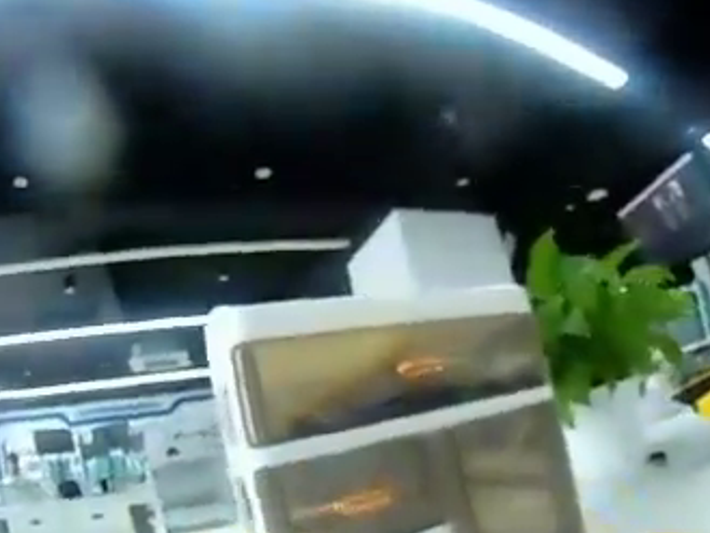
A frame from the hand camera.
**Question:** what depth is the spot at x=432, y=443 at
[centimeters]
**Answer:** 25.8

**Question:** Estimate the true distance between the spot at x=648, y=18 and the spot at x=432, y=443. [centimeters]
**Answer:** 316.7

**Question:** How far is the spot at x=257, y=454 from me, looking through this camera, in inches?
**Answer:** 8.8

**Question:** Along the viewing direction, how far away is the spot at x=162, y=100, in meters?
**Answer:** 2.301

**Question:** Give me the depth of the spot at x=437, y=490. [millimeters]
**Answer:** 246

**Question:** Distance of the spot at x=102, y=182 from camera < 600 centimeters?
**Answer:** yes

